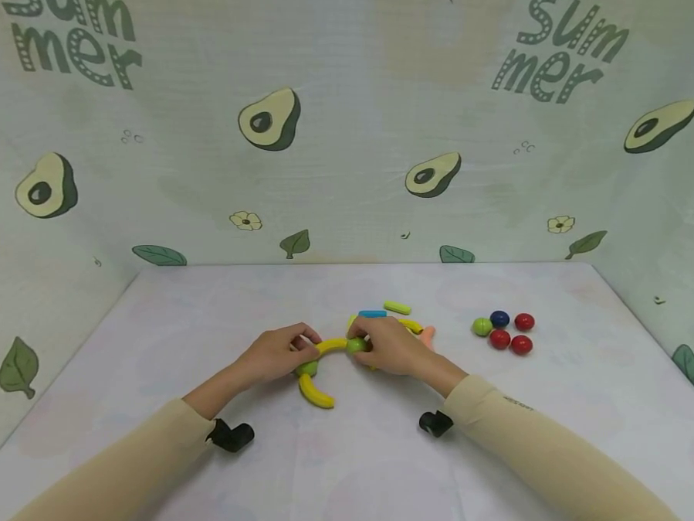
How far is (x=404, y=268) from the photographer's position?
0.78m

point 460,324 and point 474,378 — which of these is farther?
point 460,324

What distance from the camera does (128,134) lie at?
57.8 cm

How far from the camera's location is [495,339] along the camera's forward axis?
578mm

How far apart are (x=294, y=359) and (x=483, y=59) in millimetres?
531

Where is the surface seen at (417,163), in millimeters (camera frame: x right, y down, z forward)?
(118, -180, 585)

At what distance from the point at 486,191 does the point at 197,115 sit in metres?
0.49

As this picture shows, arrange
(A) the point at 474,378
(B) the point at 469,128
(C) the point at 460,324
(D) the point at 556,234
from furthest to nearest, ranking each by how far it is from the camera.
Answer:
(D) the point at 556,234 > (C) the point at 460,324 > (B) the point at 469,128 > (A) the point at 474,378

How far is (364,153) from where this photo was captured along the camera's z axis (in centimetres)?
57.4

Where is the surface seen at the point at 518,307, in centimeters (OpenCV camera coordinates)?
(33.6, 10.2, 65.6)

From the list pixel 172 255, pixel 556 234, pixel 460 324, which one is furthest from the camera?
pixel 172 255

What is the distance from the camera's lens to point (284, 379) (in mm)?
553

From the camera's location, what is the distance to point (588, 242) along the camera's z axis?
71.9 cm

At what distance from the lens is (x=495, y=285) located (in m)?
0.72

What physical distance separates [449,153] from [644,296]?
466mm

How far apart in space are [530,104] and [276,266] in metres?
0.59

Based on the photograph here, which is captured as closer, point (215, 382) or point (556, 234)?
point (215, 382)

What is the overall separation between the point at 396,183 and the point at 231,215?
313 mm

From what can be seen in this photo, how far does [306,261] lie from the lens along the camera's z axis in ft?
2.58

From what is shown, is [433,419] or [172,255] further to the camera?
[172,255]

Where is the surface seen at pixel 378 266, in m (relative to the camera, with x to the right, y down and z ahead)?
(0.072, 0.015, 0.789)

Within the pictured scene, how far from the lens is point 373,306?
0.68 m

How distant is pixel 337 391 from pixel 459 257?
0.41 m
